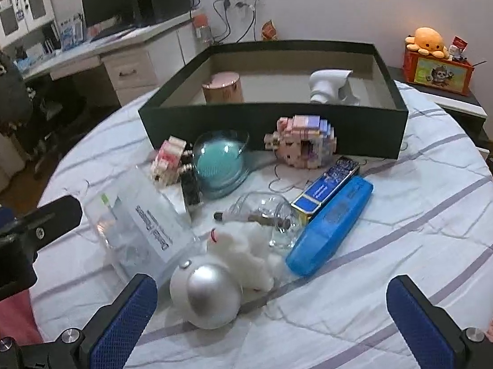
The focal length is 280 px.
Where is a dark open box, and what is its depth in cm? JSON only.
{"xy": [269, 126], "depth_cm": 25.5}
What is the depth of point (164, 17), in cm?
105.0
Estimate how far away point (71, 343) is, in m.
0.056
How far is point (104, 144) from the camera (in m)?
0.322
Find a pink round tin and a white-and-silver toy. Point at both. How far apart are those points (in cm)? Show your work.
Pink round tin: pixel (223, 87), depth ≈ 28.1 cm
White-and-silver toy: pixel (208, 288), depth ≈ 14.6 cm
Offset in the image plane ≈ 17.4 cm
Depth offset = 28.1 - 14.6 = 13.5 cm
Total distance = √(offset in the image plane² + depth offset²) = √(17.4² + 13.5²) = 22.0 cm
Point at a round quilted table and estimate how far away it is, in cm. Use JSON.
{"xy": [408, 251], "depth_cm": 18.1}
